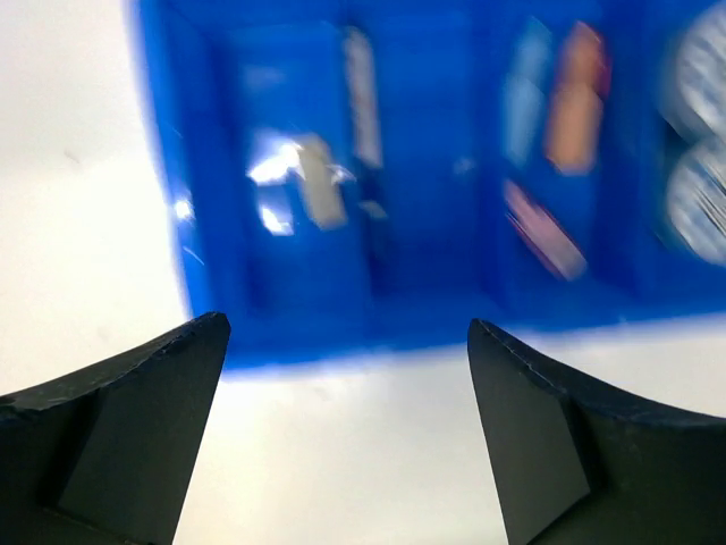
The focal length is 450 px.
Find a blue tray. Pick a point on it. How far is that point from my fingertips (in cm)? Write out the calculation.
Where the fingertips would meet: at (344, 326), depth ≈ 14.9 cm
Blue tray: at (238, 68), depth ≈ 27.5 cm
Forward = object depth - fingertip depth = 27.5 - 14.9 = 12.6 cm
Right of the fingertips ≈ -7.1 cm
Down from the fingertips ≈ -14.6 cm
Straight-line distance = sqrt(forward^2 + right^2 + down^2) = sqrt(12.6^2 + (-7.1)^2 + (-14.6)^2) = 20.6 cm
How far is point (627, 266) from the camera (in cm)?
27.1
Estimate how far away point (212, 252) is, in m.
0.242
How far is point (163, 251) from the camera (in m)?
0.303
